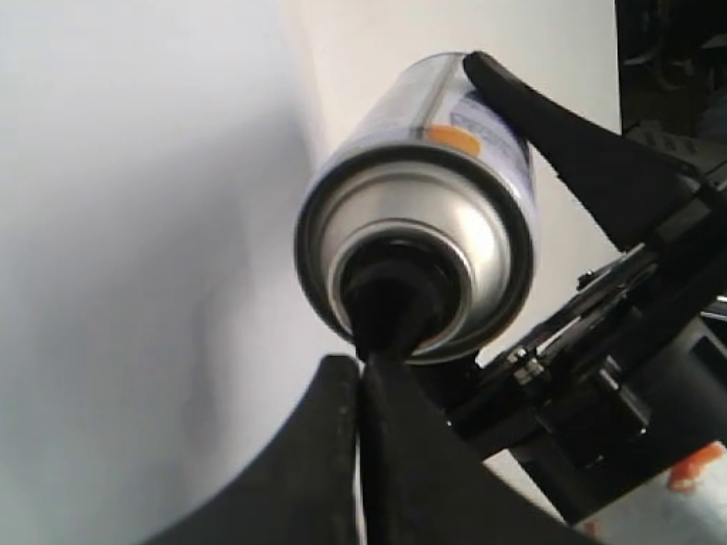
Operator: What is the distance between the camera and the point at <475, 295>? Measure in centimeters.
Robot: The z-distance from the camera to the point at <475, 295> is 15.4 cm.
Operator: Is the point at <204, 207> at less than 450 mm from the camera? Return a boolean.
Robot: True
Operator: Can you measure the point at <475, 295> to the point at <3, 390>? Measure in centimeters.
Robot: The distance separating the point at <475, 295> and the point at <3, 390> is roughly 13.5 cm.
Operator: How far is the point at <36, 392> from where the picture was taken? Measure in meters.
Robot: The camera is separated from the point at <36, 392> by 0.205 m.
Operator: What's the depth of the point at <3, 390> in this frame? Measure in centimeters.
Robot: Relative to the camera, the point at <3, 390> sits at a depth of 19.8 cm.
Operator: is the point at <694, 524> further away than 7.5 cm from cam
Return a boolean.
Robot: True
